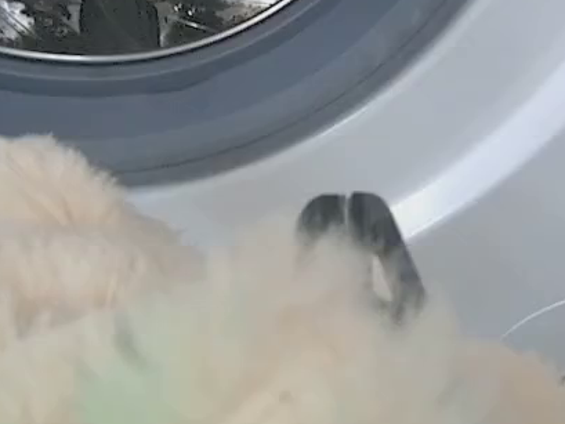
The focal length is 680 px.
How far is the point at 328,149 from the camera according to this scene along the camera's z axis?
32.4 centimetres

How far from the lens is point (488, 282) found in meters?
0.395

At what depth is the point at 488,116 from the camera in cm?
32.8

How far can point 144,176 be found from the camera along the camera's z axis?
0.313 meters

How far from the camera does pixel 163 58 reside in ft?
1.196

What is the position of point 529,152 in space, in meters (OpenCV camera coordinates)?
(0.122, -0.029, 0.324)

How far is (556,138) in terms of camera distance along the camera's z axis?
0.319 m

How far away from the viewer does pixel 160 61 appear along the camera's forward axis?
0.361m

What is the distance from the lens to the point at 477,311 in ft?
1.361

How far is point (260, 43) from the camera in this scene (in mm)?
346

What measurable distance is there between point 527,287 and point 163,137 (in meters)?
0.243

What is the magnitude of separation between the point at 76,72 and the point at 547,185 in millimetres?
249

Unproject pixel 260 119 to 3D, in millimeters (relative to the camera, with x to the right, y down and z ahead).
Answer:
(-10, -41, 302)

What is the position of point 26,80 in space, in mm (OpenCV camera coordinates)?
(-125, -65, 344)
